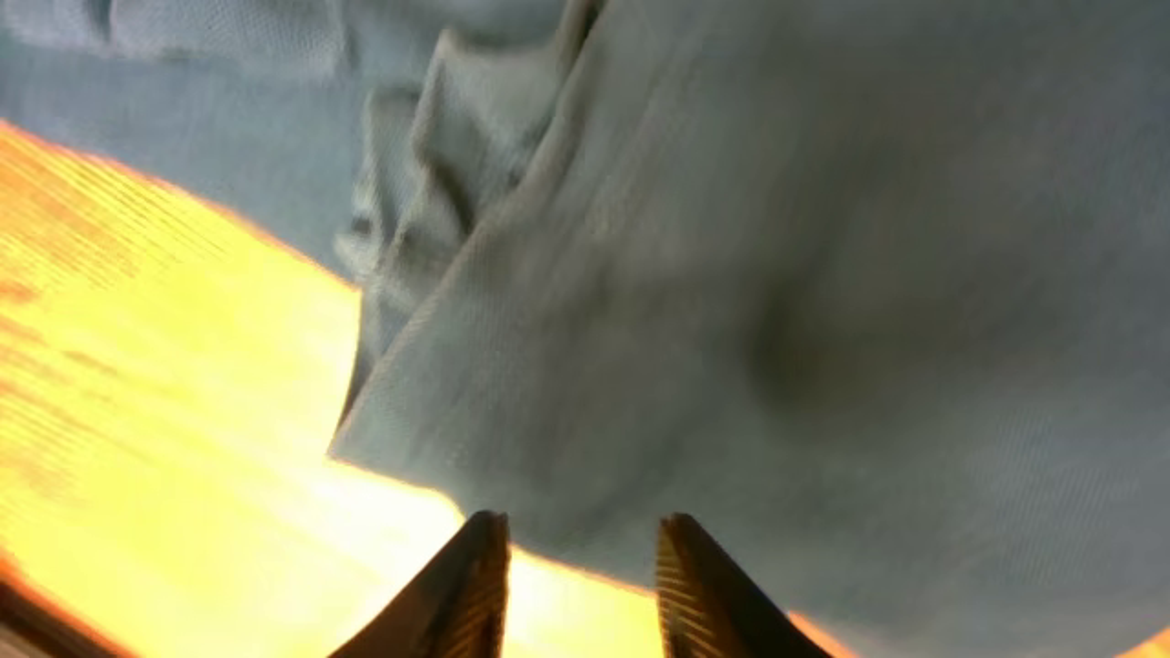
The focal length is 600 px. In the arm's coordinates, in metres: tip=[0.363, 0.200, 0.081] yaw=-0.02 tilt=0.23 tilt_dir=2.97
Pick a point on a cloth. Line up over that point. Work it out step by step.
Cloth: at (774, 302)
Going straight down, the gripper lands at: (645, 346)
Gap right in the image ≈ 0.034 m
Gap up in the image ≈ 0.015 m
Image right, in the arm's axes = (cos(yaw), sin(yaw)) = (cos(-0.02), sin(-0.02)) = (1.000, -0.020)
Image up, in the arm's axes = (-sin(yaw), cos(yaw)) = (0.020, 1.000)
Move = gap right × image right + gap up × image up = 0.034 × (1.000, -0.020) + 0.015 × (0.020, 1.000) = (0.034, 0.014) m
Goal = tip + move = (0.363, 0.200) + (0.034, 0.014) = (0.397, 0.214) m
Distance to move = √(0.034² + 0.014²) = 0.037 m
Lined up before moving (within 0.02 m)? 0.037 ≥ 0.02, so no
